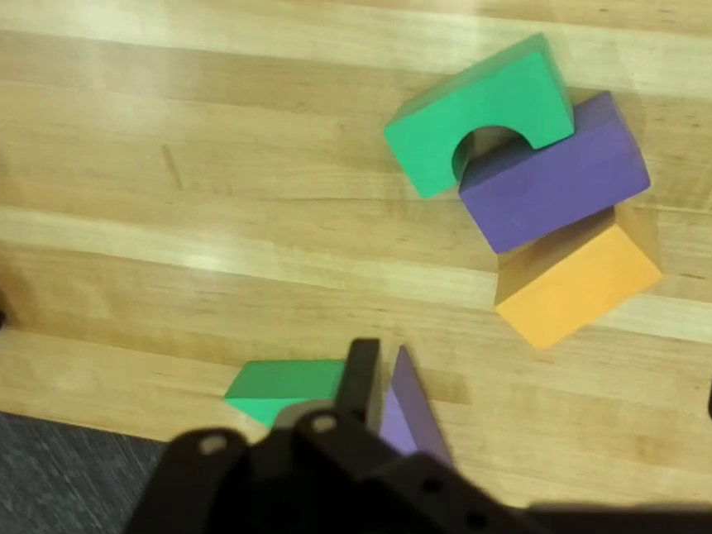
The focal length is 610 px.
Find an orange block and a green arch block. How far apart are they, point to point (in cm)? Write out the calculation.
Orange block: pixel (581, 285), depth ≈ 28.8 cm
Green arch block: pixel (479, 112), depth ≈ 25.3 cm
Gap across the image ≈ 8.8 cm
Depth gap = 28.8 - 25.3 = 3.5 cm
Straight-line distance = √(gap across the image² + depth gap²) = √(8.8² + 3.5²) = 9.5 cm
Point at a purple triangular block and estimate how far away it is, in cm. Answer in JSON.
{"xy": [411, 413], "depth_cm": 37.1}
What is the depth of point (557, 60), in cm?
27.1
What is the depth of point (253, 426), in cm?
44.7
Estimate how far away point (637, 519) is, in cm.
9.2
